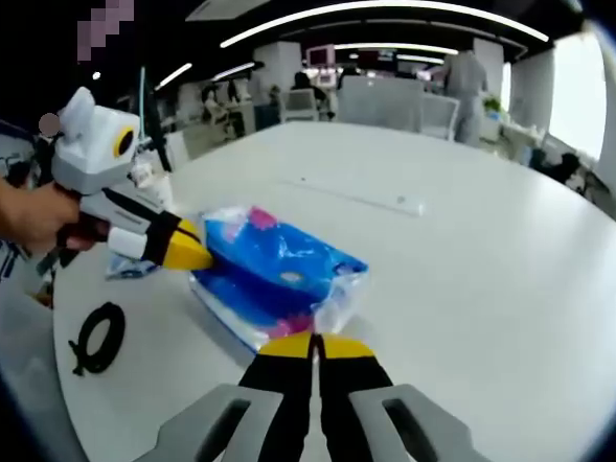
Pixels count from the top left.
Question: The spot at pixel (181, 327) is how far from the camera? Use cm. Answer in JSON.
Answer: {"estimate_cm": 19.6}

Question: Need the closer of the spot at pixel (145, 136) and the spot at pixel (385, 391) to the camera. Answer in JSON.
Answer: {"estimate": "spot at pixel (385, 391)"}

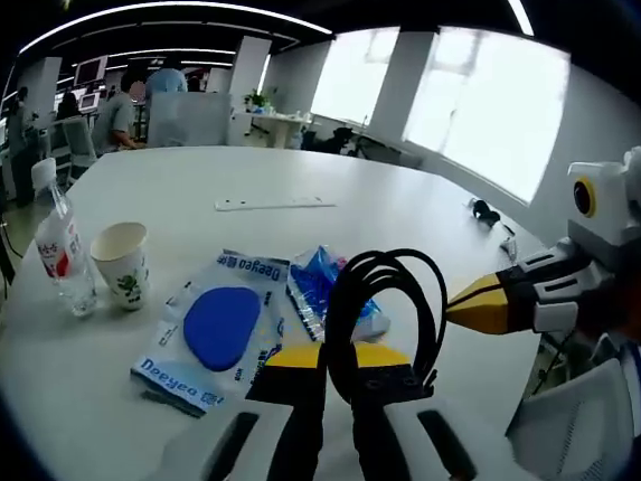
Question: The spot at pixel (433, 153) is how far from the camera? Use cm. Answer in JSON.
Answer: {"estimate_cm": 231.3}

Question: Need the closer of the spot at pixel (246, 389) and the white pouch at (211, 331) to the camera. Answer in JSON.
Answer: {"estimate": "spot at pixel (246, 389)"}

